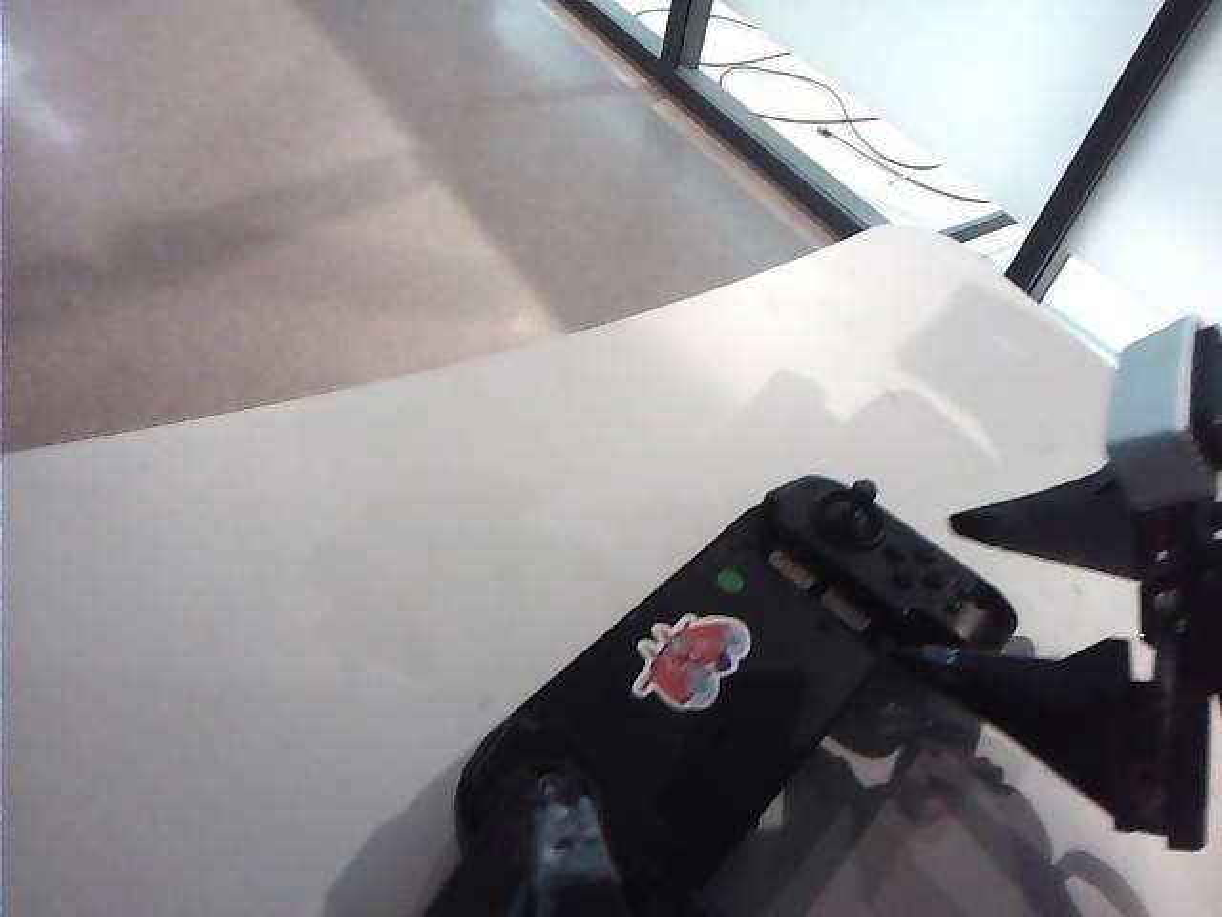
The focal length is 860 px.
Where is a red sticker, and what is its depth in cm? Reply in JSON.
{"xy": [694, 654], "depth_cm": 31.1}
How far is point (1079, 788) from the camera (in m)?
0.290
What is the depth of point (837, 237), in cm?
188.8
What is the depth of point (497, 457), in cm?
39.5
